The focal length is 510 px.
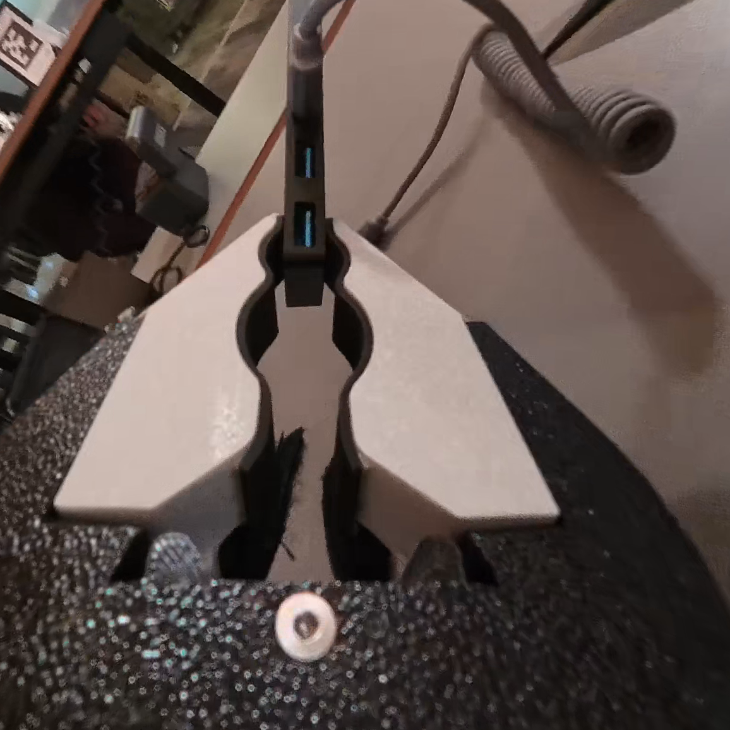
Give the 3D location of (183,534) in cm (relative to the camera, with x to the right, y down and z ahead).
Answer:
(-2.4, 2.1, 6.7)

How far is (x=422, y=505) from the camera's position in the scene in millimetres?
71

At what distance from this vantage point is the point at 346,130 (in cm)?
31.3

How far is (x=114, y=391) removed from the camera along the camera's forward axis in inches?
3.04

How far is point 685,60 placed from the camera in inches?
6.93

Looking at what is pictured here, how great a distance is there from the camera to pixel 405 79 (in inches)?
11.30

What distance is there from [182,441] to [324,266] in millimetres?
66

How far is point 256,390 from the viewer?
0.264 feet

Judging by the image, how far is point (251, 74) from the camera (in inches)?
19.20

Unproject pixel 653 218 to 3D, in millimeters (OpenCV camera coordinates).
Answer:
(89, -49, 168)

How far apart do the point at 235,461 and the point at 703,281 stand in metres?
0.144

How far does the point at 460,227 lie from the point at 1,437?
7.54 inches

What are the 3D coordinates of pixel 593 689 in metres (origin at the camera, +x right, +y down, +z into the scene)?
(0.020, 0.028, 0.055)

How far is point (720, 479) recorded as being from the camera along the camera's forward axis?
0.141m

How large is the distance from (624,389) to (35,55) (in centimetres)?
265.8

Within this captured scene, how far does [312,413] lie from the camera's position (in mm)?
246
